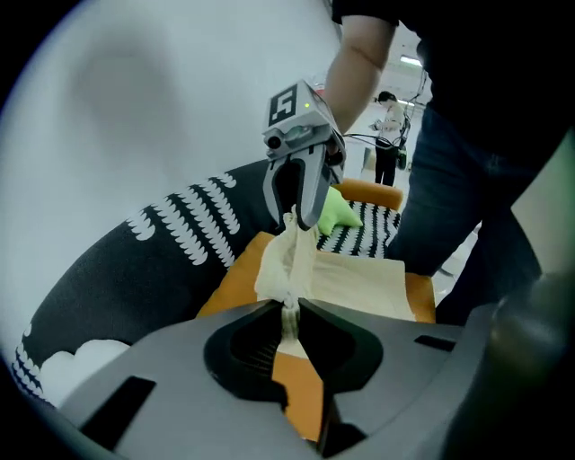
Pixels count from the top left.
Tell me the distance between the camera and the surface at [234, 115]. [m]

0.363

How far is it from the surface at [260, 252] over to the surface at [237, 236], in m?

0.108

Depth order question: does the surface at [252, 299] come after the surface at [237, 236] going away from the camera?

No.

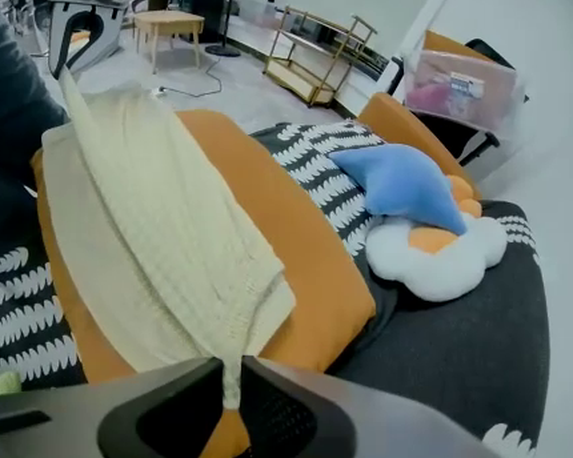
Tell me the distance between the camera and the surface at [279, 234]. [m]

0.268

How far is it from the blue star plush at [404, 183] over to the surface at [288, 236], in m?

0.341

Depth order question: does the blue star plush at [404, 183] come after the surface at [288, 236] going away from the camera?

Yes.

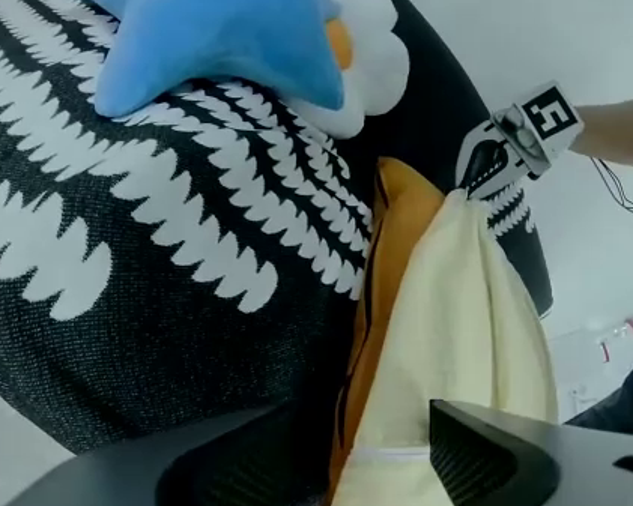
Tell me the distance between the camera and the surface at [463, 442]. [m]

0.049

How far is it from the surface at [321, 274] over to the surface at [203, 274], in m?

0.104

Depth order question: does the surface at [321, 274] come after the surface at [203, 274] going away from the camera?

Yes.

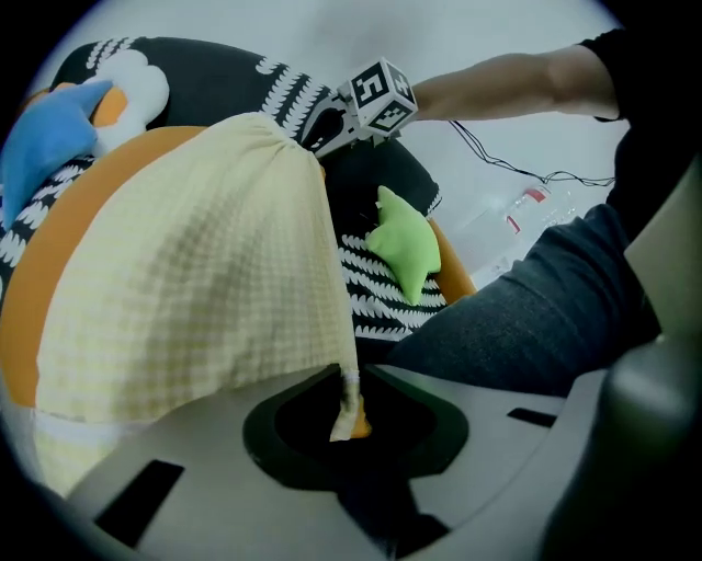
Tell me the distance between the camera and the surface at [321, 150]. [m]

0.241

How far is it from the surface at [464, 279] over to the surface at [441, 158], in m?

0.499

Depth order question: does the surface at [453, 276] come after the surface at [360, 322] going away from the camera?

Yes.

